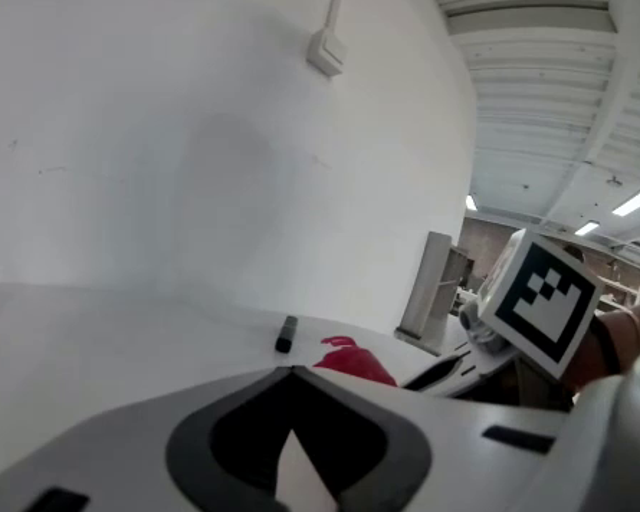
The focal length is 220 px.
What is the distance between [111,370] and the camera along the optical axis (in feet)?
0.438

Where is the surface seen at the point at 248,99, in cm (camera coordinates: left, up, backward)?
(12.4, 29.3, -34.1)

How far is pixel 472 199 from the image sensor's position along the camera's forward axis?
4026 millimetres

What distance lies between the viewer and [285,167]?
438 mm

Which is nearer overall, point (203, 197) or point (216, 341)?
point (216, 341)

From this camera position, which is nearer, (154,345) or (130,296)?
(154,345)

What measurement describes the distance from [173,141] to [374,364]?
0.416 meters

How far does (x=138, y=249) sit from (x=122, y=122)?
7.89 inches

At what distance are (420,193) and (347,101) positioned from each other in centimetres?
59.6

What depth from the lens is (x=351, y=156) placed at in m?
0.572

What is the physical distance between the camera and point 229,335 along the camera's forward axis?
25.9 centimetres

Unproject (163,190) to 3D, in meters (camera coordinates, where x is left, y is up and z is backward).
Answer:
(0.245, 0.108, -0.283)

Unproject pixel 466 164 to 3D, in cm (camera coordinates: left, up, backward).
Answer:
(-116.0, 71.2, -151.7)

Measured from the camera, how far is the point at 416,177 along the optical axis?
0.886 m

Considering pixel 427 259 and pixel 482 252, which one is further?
pixel 482 252

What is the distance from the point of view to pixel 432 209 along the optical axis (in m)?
1.107

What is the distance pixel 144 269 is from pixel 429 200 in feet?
3.858

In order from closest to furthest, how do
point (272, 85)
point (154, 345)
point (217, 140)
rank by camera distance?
point (154, 345)
point (217, 140)
point (272, 85)

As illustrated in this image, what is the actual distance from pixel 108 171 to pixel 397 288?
3.580 ft

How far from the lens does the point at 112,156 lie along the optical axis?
21.6 cm

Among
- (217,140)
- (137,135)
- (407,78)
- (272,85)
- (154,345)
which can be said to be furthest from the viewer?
(407,78)

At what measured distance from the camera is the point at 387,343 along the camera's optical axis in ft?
1.201

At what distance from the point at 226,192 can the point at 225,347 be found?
0.269 m
